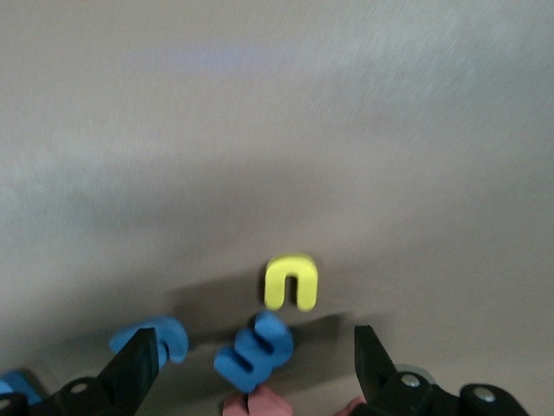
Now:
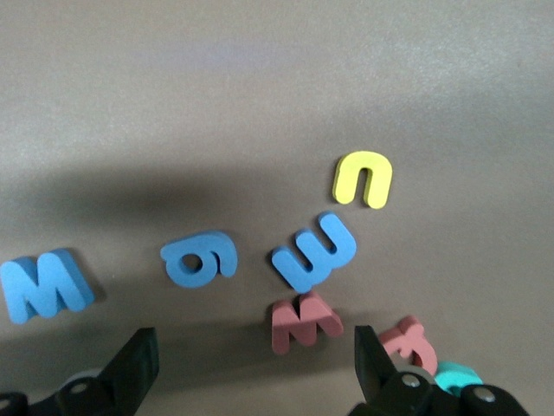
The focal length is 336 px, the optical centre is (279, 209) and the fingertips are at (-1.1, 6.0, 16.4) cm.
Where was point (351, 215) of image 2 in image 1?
[284, 314]
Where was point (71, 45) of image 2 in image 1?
out of view
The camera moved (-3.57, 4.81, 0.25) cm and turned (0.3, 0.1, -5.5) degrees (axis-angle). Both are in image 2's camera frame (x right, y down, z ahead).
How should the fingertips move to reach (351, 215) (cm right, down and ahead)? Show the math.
In image 1: (284, 314)
Lens distortion: small
With the camera's turn undone = (284, 314) rotated by (-0.3, -0.1, 5.5) degrees = (273, 316)
Shift in y = 316 - 215 = 101 px
Pixels from centre = 316 - 209 = 107 px
Depth = (focal length * move down - pixels from centre * move ahead) / shift = (336 * 4.81 - 107 * 0.25) / 101 = (1616.16 - 26.75) / 101 = 1589.41 / 101 = 15.7 cm
Right of the camera = (x - centre x) * depth / focal length = (351 - 279) * 15.7 / 336 = 3.4 cm
Down from the camera = (y - centre y) * depth / focal length = (215 - 209) * 15.7 / 336 = 0.3 cm
Offset = (right, down, depth) - fingertips = (3.4, 0.3, 15.7) - (-1.1, 6.0, 16.4) = (4.5, -5.7, -0.7) cm
If I closed now, would that point be between the fingertips? no
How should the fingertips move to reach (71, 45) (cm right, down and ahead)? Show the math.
In image 1: out of view, so can't triangulate
Depth ~ 14.4 cm
Right of the camera = (x - centre x) * depth / focal length = (71 - 279) * 14.4 / 336 = -8.9 cm
Down from the camera = (y - centre y) * depth / focal length = (45 - 209) * 14.4 / 336 = -7.0 cm
Offset = (right, down, depth) - fingertips = (-8.9, -7.0, 14.4) - (-1.1, 6.0, 16.4) = (-7.8, -13.0, -2.0) cm
If I closed now, would that point be between the fingertips? no
